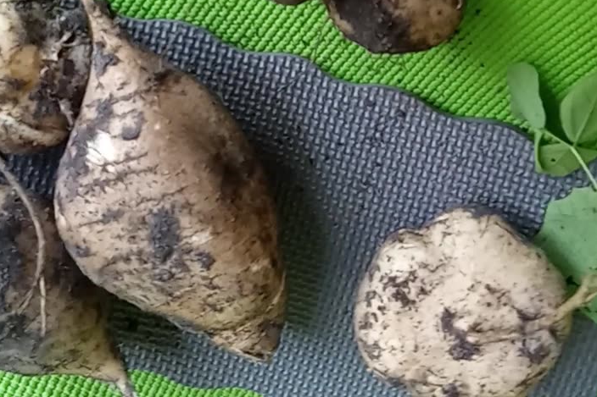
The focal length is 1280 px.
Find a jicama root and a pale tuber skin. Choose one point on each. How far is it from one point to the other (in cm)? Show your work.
Jicama root: at (460, 308), depth ≈ 50.7 cm
Pale tuber skin: at (170, 200), depth ≈ 48.2 cm
Gap in the image plane ≈ 12.0 cm
Depth gap = 50.7 − 48.2 = 2.5 cm
Distance = √(gap in the image plane² + depth gap²) = √(12.0² + 2.5²) = 12.3 cm
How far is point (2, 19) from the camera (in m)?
0.493
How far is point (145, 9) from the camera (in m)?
0.534
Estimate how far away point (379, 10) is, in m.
0.488
